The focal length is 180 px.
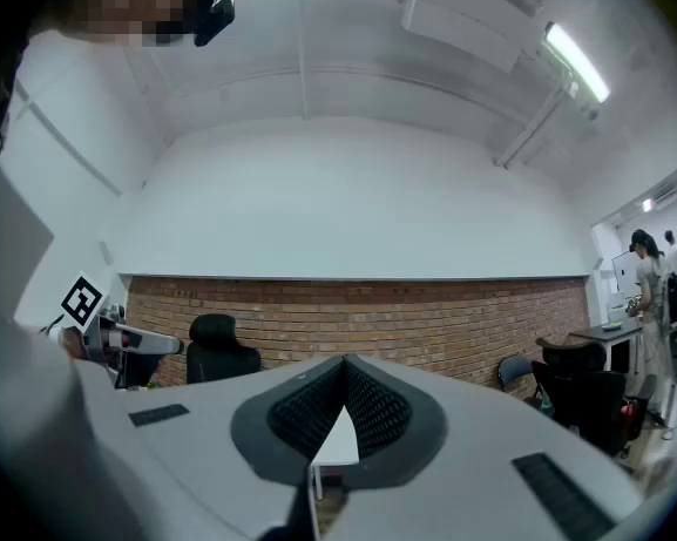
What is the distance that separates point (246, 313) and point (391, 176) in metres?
1.47

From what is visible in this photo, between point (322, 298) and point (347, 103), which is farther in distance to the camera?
point (347, 103)

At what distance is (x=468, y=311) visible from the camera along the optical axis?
1126 millimetres

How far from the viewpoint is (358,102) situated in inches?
53.70

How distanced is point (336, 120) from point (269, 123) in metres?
0.70

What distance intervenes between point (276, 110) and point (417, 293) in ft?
7.25

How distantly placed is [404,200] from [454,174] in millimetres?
703

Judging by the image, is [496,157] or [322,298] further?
[496,157]

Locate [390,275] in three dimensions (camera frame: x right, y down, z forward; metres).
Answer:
(0.312, 0.029, 1.042)

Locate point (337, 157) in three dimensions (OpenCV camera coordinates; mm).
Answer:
(-18, -929, 1315)

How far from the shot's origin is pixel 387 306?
113.3cm

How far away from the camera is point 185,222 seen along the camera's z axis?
44.45 inches

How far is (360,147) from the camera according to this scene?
4.478ft

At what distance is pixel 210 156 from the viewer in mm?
1334

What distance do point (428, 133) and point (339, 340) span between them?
2.21 meters

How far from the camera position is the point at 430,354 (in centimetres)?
103.9

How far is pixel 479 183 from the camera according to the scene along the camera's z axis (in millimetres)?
1319

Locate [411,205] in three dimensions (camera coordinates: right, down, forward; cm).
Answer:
(53.2, -47.6, 119.5)

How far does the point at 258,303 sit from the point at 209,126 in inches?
84.41

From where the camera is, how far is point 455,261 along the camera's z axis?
3.542 ft

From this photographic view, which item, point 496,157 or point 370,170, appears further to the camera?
point 496,157
